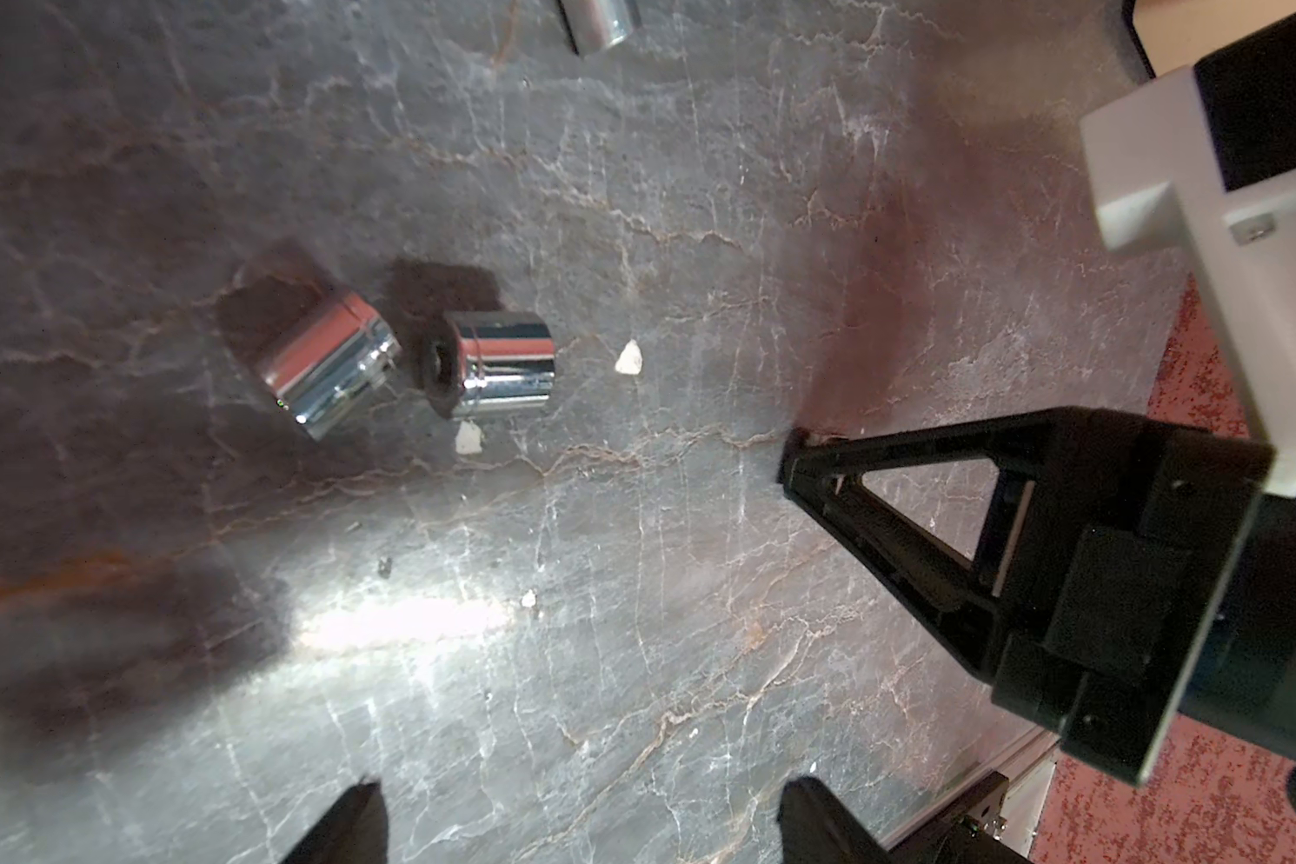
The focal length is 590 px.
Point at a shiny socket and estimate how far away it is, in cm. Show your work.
Location: (488, 363)
Edge pixels: (423, 365), (554, 365)
Size in the image = 554 - 423 = 131 px
Actual size ~ 2.6 cm
Distance from the camera = focal length * actual size / size in the image = 590 * 2.6 / 131 = 11.7 cm
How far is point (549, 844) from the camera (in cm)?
17.6
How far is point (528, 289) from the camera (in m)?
0.131
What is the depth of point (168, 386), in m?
0.096
